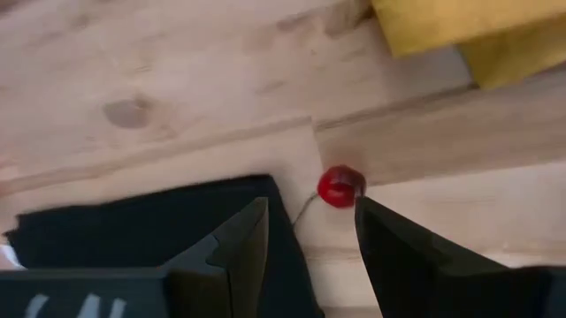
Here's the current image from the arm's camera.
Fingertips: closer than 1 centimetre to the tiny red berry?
no
